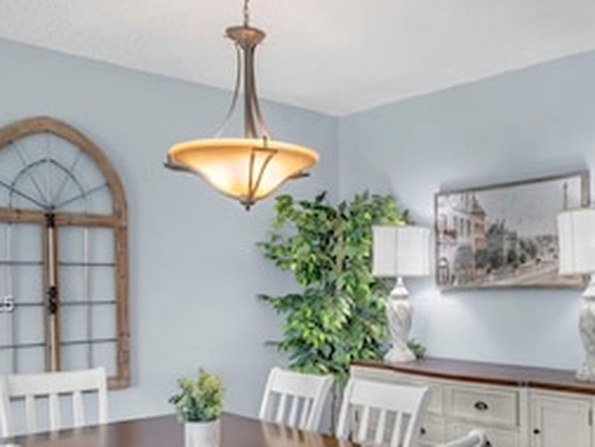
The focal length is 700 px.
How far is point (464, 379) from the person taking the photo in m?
3.11

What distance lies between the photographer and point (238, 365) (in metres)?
4.24

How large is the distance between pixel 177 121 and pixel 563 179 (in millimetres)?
2107

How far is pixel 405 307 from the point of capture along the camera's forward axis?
12.3 ft

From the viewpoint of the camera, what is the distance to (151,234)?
13.2 feet

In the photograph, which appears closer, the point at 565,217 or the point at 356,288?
the point at 565,217

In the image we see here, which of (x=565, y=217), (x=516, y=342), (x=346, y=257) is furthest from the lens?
(x=346, y=257)

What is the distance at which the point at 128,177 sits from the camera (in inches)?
157

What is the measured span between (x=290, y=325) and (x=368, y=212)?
0.78 meters

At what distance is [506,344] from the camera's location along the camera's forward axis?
3.53 meters

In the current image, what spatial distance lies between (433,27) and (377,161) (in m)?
1.39

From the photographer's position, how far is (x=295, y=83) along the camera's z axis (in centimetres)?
409

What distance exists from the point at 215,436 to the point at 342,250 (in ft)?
6.33

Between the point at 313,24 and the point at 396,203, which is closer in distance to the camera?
the point at 313,24

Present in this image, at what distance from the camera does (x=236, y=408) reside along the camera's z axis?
13.7 ft

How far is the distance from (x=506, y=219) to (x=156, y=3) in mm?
1831

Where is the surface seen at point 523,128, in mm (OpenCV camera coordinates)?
(1149, -490, 3506)

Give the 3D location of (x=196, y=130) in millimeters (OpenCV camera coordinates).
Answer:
(-510, -491, 4204)

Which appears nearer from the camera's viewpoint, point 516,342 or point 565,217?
point 565,217

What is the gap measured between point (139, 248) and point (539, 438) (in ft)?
7.49

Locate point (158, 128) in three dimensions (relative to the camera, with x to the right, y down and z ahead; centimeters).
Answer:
(-69, -48, 410)

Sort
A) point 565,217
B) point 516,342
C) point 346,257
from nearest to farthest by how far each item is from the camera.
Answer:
point 565,217 → point 516,342 → point 346,257

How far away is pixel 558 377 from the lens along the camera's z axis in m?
2.94
